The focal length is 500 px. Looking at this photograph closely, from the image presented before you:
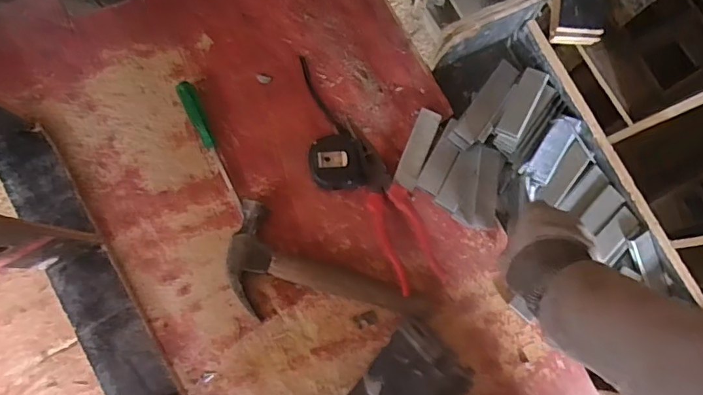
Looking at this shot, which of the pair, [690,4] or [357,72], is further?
[690,4]

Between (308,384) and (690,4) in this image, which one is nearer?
(308,384)

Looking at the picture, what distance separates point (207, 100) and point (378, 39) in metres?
0.226

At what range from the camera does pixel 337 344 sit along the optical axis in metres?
0.586

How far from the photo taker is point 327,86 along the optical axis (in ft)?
2.056

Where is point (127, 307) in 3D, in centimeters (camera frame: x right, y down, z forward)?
(-25.2, 12.4, 57.4)

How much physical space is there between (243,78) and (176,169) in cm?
13.8

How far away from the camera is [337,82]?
0.628m

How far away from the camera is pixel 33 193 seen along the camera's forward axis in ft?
1.933

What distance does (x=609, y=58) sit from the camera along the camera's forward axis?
0.732m

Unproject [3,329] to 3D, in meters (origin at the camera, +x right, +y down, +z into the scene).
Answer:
(-0.394, 0.149, 0.581)

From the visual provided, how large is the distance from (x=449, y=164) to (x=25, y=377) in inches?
21.32

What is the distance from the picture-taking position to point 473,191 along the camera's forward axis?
598mm

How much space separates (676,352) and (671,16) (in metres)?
1.190

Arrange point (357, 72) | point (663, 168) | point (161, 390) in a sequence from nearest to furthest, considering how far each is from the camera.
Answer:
point (161, 390) → point (357, 72) → point (663, 168)

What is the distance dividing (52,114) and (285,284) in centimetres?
34.2

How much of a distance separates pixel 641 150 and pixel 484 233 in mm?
997

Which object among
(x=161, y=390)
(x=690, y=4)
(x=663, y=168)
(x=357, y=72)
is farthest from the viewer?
(x=663, y=168)

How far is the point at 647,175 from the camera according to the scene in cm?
137.0

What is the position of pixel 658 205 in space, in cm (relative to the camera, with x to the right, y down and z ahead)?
(78.4, 1.9, 125.9)

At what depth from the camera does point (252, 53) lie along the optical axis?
62.8 centimetres

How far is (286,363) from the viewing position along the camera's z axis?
1.899 feet
